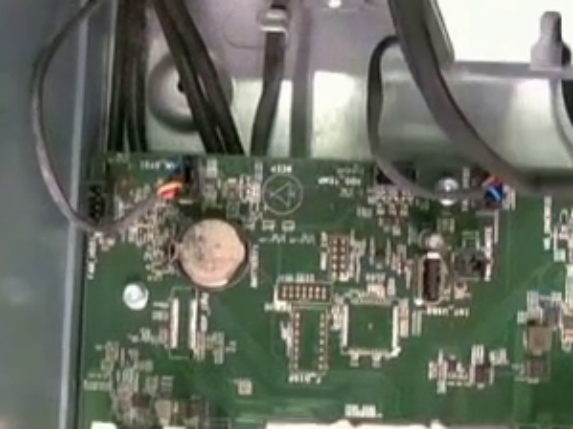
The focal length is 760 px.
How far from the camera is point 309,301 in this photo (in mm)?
231

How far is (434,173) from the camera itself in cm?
23.1

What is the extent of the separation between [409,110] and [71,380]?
0.443ft

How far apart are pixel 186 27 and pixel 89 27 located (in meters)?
0.030

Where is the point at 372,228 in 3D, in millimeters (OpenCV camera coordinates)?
(26, 4, 232)

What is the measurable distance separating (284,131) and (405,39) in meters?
0.092

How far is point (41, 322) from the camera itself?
208mm

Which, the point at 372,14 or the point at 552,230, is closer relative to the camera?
the point at 552,230

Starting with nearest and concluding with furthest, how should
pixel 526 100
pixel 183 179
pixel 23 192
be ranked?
pixel 23 192 < pixel 183 179 < pixel 526 100

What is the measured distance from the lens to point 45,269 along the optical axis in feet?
0.688

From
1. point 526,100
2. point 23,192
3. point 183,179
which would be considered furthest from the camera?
point 526,100

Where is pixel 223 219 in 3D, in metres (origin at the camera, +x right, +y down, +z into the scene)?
(-0.019, 0.002, 0.230)

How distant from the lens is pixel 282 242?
0.233m

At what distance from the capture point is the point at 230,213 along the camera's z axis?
0.235 m

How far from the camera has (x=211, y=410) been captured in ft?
0.756

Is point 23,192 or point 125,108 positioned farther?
point 125,108

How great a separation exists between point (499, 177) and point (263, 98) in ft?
0.280

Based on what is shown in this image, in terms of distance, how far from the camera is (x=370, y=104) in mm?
237

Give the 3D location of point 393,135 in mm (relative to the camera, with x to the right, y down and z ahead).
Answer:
(35, -26, 246)

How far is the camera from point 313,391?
22.9cm

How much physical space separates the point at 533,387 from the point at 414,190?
0.070 m

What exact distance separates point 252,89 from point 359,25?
0.041 metres
